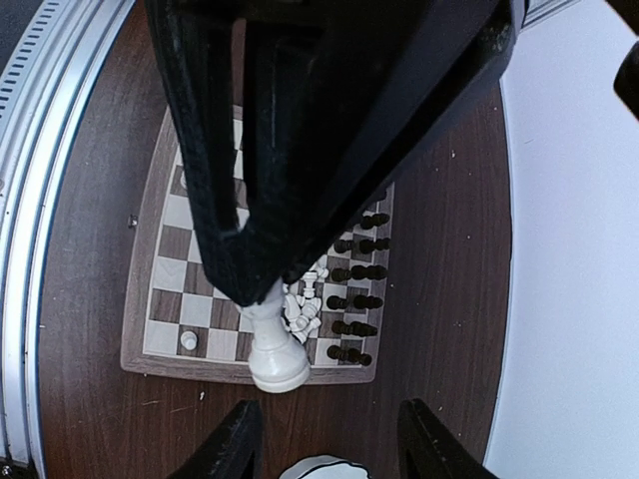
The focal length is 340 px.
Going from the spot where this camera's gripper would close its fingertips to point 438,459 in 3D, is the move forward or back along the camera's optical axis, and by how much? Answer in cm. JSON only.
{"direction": "back", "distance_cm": 3.0}

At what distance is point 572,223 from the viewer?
496 millimetres

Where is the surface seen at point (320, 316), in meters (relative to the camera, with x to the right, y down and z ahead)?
(-0.003, 0.087, 0.360)

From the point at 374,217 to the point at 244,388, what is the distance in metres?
0.240

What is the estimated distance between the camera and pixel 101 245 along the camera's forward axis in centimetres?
28.8

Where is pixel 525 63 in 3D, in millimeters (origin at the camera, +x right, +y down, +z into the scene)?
(461, -396, 609)

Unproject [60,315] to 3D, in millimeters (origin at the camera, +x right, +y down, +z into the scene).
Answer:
(-262, 79, 260)

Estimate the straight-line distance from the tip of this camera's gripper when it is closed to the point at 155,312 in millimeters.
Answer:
252

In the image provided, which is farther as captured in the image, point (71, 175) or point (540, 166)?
point (540, 166)

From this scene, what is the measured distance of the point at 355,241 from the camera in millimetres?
393

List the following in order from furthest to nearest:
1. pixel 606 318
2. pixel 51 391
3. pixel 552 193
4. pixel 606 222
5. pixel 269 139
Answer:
pixel 552 193 > pixel 606 222 > pixel 606 318 > pixel 51 391 > pixel 269 139

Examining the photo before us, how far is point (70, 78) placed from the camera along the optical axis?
0.277 metres

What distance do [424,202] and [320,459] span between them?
0.378 m

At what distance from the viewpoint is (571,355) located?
1.475 feet

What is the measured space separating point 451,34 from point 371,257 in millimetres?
370

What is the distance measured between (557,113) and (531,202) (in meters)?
0.194

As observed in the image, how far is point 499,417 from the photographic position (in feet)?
1.774

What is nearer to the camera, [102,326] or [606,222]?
[102,326]

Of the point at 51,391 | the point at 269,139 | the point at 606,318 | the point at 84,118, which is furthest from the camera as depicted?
the point at 606,318

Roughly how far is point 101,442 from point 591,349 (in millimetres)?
699

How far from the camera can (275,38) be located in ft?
0.245

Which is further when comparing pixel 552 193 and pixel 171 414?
pixel 552 193

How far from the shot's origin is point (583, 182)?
48.2 cm

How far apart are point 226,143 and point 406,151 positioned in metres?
0.036

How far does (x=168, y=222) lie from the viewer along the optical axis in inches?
11.84

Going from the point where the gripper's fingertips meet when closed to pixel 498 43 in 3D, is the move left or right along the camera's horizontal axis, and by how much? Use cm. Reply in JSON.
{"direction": "right", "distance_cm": 3.1}

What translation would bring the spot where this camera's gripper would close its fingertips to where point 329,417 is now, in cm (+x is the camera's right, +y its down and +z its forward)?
(0.6, 16.9, 28.7)
